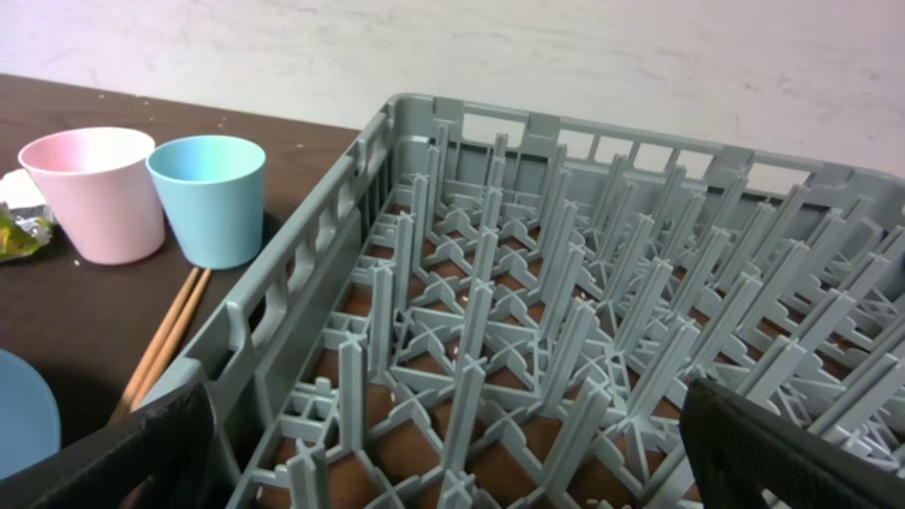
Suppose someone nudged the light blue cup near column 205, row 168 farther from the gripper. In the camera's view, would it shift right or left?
left

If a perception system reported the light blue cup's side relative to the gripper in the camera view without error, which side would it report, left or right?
left

